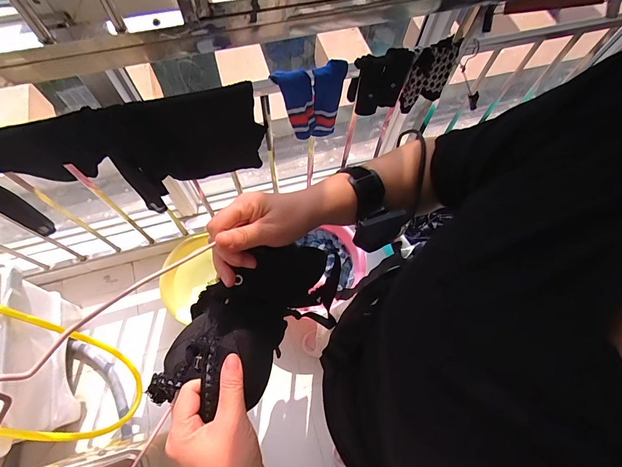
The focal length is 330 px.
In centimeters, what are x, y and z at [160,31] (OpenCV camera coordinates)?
(-27.6, -37.2, 61.1)

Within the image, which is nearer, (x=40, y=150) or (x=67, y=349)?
(x=40, y=150)

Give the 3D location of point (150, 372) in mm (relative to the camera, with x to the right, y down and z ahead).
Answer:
(-650, 560, 1342)

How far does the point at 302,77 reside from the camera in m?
0.806

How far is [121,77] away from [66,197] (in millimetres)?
963

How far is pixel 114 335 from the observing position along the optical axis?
1378 millimetres

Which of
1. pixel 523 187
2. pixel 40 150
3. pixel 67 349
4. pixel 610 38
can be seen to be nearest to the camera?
pixel 523 187

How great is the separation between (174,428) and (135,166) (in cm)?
81.2

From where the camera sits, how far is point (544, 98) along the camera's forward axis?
287 millimetres

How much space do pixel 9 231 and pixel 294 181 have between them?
4.078ft

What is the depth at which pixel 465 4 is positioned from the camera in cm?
78.8

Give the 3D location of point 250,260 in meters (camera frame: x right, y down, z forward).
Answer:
(-0.059, 0.027, 0.326)

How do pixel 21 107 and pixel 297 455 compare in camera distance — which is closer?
pixel 297 455

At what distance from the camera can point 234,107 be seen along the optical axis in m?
0.819

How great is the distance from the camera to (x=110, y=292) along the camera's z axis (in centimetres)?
148.9

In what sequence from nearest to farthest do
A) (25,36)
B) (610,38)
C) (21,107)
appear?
(25,36) → (610,38) → (21,107)

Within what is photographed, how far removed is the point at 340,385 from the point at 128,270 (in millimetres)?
1371

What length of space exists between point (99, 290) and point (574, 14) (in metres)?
1.873

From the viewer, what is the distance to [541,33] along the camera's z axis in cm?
87.3

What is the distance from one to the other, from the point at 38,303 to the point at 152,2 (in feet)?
3.459

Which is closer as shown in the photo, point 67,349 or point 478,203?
point 478,203

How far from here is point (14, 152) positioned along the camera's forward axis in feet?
2.528

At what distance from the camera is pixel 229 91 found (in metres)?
0.777
